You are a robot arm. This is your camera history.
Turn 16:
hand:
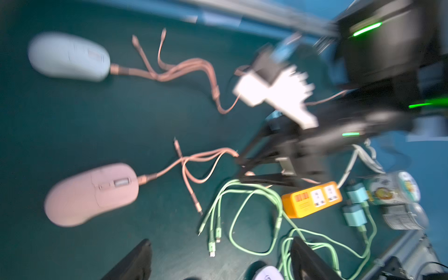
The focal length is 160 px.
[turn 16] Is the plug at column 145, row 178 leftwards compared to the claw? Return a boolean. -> true
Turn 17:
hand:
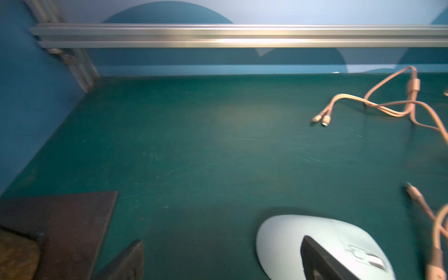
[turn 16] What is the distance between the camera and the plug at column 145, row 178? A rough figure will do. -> 258 millimeters
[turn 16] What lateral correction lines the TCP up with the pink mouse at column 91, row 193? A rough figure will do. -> left by 172 millimeters
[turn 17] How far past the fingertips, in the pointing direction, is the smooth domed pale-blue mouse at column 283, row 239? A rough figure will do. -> 29 millimeters
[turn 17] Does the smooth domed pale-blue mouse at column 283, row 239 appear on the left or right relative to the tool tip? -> right
